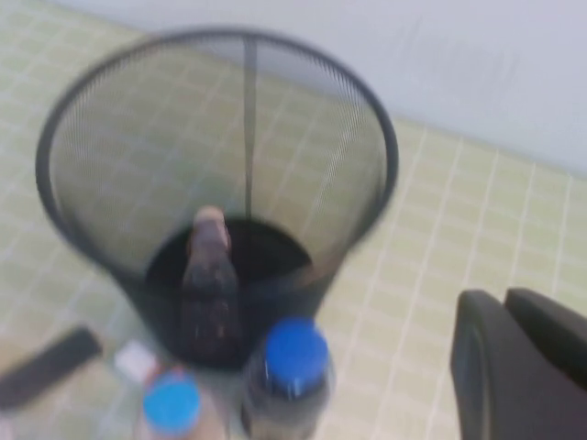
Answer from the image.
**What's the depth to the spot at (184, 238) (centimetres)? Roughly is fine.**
It's 64 centimetres away.

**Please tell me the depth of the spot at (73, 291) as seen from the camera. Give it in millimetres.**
I'd say 598 millimetres.

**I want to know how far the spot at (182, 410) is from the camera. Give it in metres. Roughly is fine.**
About 0.38 metres from the camera.

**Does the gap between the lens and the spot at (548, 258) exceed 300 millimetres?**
yes

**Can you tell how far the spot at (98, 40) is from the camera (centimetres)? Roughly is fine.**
Around 81 centimetres.

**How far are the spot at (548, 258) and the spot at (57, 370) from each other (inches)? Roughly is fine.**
roughly 21 inches

